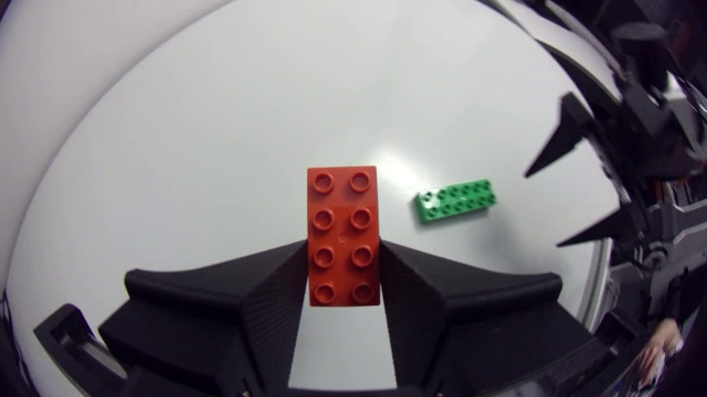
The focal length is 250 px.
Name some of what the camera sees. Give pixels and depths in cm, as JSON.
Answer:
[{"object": "red brick", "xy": [344, 234], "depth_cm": 10.9}]

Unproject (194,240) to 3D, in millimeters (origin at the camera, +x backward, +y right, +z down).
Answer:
(-222, -151, 64)

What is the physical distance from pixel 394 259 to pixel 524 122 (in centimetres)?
39.5

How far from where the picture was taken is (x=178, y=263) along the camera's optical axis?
210mm

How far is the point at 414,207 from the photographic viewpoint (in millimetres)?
254

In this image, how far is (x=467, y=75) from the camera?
14.07 inches

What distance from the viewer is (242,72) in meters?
0.320

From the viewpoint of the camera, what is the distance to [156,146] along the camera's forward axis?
26.3cm

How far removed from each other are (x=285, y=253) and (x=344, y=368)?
18.0cm

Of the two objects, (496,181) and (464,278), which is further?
(496,181)

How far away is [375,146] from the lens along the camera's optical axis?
0.282 meters

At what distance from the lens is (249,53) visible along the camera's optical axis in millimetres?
339

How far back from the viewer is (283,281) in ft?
0.235

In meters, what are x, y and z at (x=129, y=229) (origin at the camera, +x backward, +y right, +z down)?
(-0.216, -0.253, 0.060)

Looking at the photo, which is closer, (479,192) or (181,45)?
(479,192)

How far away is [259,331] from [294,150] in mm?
238

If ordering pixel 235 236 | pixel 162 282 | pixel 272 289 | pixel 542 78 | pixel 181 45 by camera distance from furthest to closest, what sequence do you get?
pixel 542 78 > pixel 181 45 > pixel 235 236 > pixel 272 289 > pixel 162 282

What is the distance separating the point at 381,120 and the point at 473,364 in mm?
290
